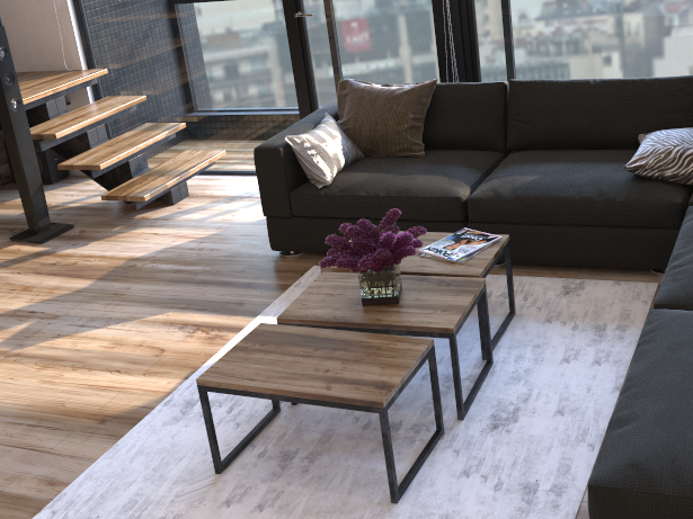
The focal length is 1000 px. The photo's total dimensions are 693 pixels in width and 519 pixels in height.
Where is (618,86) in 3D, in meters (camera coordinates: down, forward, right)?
(-0.84, 4.74, 1.31)

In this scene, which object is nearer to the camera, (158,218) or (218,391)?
(218,391)

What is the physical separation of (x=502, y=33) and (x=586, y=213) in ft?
5.24

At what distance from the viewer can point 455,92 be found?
201 inches

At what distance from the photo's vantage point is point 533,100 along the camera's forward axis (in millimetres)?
4909

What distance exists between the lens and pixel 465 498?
300 cm

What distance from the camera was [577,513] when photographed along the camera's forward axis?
286 cm

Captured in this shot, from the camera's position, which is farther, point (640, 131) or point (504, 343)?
point (640, 131)

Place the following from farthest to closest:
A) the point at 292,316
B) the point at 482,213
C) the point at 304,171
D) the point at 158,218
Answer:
the point at 158,218, the point at 304,171, the point at 482,213, the point at 292,316

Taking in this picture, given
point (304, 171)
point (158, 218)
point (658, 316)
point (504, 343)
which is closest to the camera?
point (658, 316)

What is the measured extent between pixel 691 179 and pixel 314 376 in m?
2.06

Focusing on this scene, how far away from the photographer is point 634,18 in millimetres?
5104

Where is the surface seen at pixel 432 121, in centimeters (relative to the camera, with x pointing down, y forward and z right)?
(-72, 516, 45)

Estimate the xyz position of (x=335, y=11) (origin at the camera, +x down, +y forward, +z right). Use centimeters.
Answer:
(-145, 580, -7)

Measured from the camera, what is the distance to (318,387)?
9.92ft

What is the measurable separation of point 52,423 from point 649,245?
2494 mm

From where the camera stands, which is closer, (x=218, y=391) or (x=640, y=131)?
(x=218, y=391)

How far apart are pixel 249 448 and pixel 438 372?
0.77m

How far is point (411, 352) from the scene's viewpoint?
315cm

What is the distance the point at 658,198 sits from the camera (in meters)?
4.12

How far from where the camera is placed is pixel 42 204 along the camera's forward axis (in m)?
5.83

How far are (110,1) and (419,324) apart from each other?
401 centimetres

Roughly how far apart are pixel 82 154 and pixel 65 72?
89 cm
